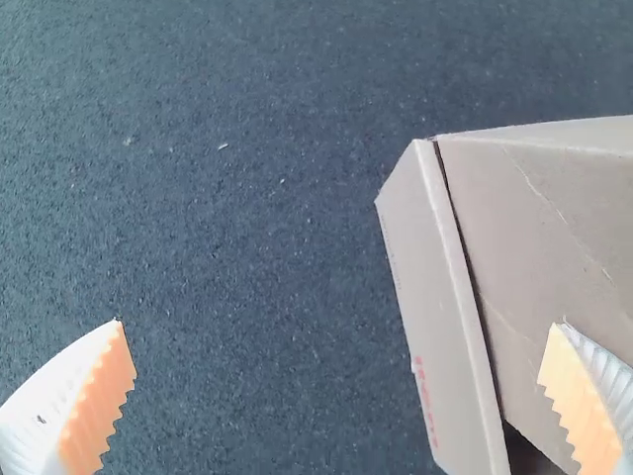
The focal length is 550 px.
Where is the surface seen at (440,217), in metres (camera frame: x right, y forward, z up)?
(0.030, 0.164, 0.009)

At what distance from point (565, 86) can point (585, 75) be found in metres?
0.020

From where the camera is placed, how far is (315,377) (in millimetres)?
234

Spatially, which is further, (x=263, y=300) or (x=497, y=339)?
(x=263, y=300)

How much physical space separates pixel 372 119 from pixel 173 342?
14.0 cm

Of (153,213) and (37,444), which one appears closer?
(37,444)

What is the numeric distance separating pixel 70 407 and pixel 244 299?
14.7 centimetres

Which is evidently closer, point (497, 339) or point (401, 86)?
point (497, 339)

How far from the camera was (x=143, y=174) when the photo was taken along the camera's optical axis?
0.242 meters

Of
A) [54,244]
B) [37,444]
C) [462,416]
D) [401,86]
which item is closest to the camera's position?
[37,444]

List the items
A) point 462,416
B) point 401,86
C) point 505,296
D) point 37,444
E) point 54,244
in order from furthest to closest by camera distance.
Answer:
point 401,86, point 54,244, point 462,416, point 505,296, point 37,444

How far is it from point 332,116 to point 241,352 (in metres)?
0.118

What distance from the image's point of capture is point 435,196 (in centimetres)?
16.5

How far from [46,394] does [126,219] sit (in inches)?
6.13

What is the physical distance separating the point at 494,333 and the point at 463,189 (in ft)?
0.144

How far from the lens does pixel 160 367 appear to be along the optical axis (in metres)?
0.228

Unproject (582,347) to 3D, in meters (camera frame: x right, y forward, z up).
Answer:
(0.054, 0.109, -0.022)

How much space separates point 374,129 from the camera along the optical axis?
0.257m

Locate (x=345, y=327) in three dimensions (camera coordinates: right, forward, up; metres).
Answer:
(0.002, 0.239, -0.035)

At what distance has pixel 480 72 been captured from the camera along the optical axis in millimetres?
270

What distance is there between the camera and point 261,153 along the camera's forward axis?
0.250 m

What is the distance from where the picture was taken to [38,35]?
25.0 cm

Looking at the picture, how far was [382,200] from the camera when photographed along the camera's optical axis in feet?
0.760
